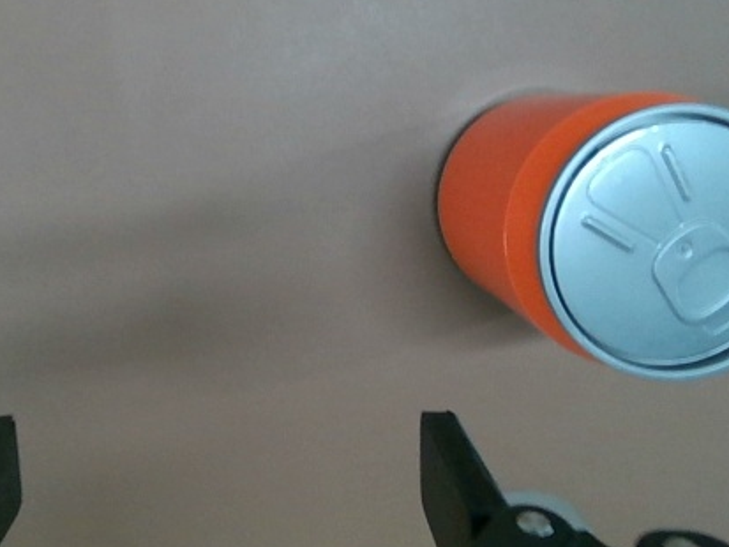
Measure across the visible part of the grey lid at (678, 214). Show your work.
Real span: about 16.6 cm
Edges: (678, 104), (678, 376)
Span in the image = 376 - 104 = 272 px
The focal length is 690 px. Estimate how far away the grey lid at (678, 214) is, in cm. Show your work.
Distance = focal length * real span / span in the image = 690 * 16.6 / 272 = 42.1 cm
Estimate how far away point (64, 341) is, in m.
0.614
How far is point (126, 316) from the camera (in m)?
0.611
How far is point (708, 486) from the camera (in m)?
0.631
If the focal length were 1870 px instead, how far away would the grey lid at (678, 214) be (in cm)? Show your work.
Distance = focal length * real span / span in the image = 1870 * 16.6 / 272 = 114.1 cm
